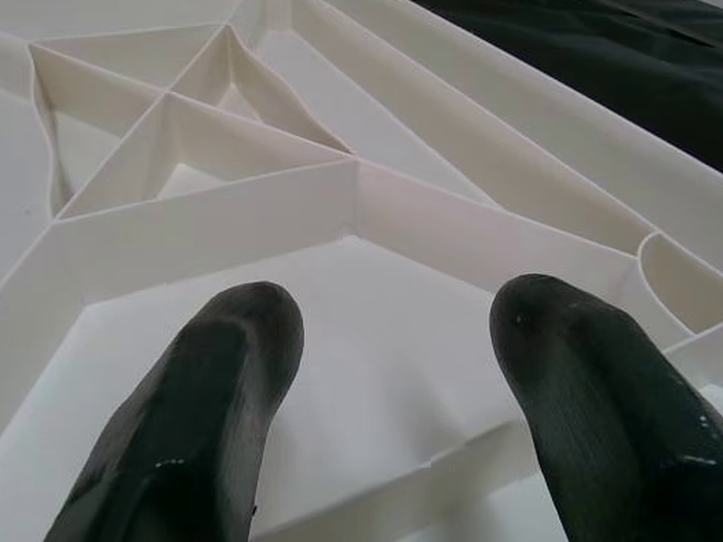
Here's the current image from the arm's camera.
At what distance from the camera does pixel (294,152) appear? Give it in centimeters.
21.1cm
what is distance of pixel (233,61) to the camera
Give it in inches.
11.2in
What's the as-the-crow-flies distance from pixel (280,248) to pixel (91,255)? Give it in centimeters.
6.2cm
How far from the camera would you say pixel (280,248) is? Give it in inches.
7.9in
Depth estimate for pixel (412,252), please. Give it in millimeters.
207mm
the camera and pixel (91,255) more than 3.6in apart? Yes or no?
yes
